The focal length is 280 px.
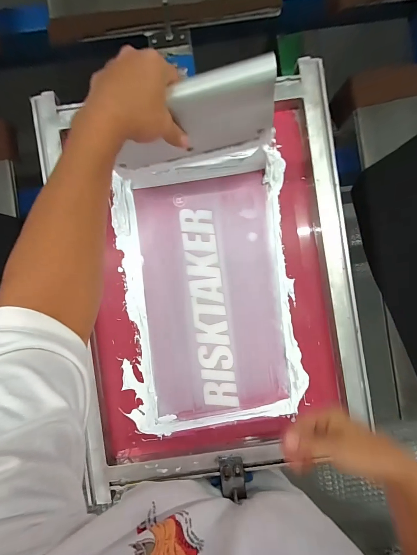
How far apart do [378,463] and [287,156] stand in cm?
47.5

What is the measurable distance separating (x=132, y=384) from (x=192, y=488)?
185mm

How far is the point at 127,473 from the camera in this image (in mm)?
423

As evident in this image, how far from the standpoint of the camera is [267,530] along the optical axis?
0.898 feet

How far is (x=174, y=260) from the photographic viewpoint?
0.496m

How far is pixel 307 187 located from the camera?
1.699ft

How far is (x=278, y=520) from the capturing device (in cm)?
30.0

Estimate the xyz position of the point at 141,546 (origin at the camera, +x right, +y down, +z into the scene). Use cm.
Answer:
(-4.7, 19.0, 17.5)

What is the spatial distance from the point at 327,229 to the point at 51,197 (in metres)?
0.402

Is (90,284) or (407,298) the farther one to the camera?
(407,298)

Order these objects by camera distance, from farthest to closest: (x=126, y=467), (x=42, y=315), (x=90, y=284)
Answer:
(x=126, y=467), (x=90, y=284), (x=42, y=315)

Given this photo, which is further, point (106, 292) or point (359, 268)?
point (359, 268)

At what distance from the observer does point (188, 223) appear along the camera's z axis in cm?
50.2

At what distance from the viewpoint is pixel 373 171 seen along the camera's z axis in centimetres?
52.6

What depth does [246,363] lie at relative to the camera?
0.478 meters

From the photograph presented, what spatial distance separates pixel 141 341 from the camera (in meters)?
0.474

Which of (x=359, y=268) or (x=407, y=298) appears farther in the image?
(x=407, y=298)

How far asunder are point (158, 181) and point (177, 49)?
0.799ft

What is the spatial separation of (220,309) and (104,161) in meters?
0.286

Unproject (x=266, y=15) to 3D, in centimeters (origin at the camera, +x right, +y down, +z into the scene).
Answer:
(9.7, -44.4, 55.0)

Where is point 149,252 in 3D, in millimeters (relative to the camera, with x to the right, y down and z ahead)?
(-103, -38, 495)

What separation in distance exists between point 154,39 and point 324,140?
34.4 centimetres

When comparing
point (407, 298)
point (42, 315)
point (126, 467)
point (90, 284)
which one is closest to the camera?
point (42, 315)
